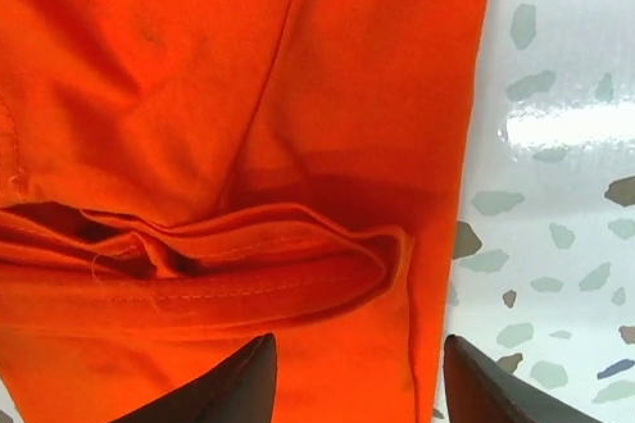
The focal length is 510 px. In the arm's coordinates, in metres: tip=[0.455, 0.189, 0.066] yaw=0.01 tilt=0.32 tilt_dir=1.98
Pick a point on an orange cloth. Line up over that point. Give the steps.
Orange cloth: pixel (196, 160)
Spot straight below the gripper: (366, 307)
Gap right in the picture ≈ -0.051 m
Gap up in the picture ≈ 0.046 m
Picture right, in the arm's axes = (cos(yaw), sin(yaw)) = (cos(0.01), sin(0.01)) = (1.000, 0.010)
Picture up, in the arm's axes = (-sin(yaw), cos(yaw)) = (-0.010, 1.000)
Move = gap right × picture right + gap up × picture up = -0.051 × (1.000, 0.010) + 0.046 × (-0.010, 1.000) = (-0.051, 0.045) m
Goal = tip + move = (0.455, 0.189) + (-0.051, 0.045) = (0.404, 0.234) m
Distance to move = √((-0.051)² + 0.045²) = 0.068 m
Lined up already (within 0.02 m)? 0.068 ≥ 0.02, so no
